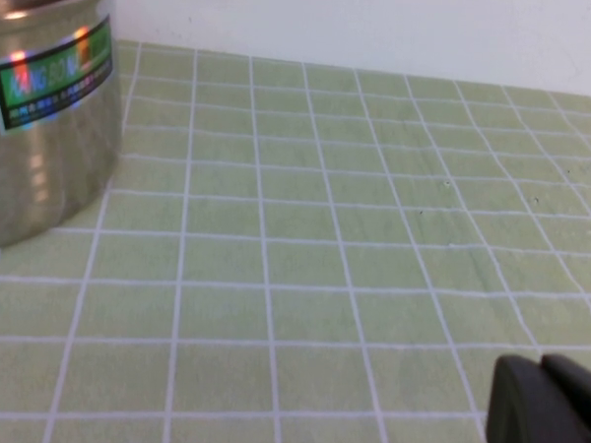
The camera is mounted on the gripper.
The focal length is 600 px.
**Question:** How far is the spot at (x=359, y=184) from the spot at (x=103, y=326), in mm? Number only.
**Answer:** 217

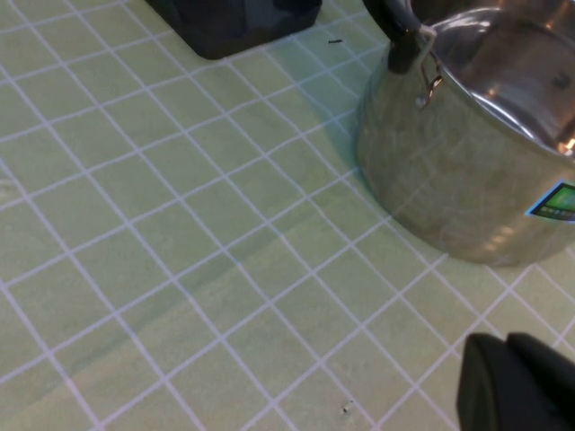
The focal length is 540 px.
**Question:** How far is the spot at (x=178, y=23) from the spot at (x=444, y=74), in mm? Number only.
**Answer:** 246

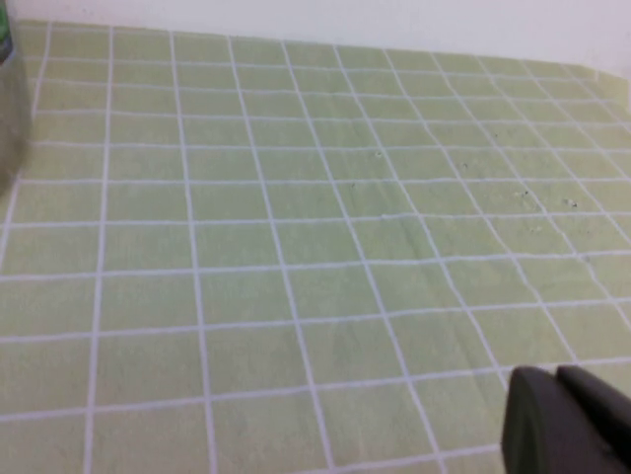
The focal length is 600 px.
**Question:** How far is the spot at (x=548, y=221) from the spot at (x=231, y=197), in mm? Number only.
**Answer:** 229

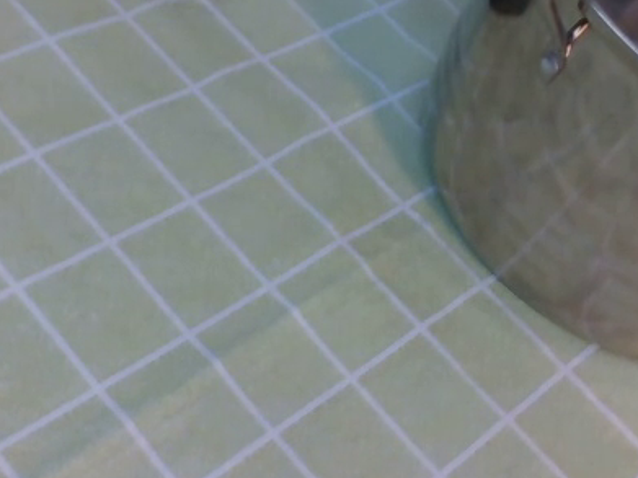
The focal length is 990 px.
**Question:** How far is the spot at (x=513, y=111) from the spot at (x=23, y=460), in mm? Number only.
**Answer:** 213

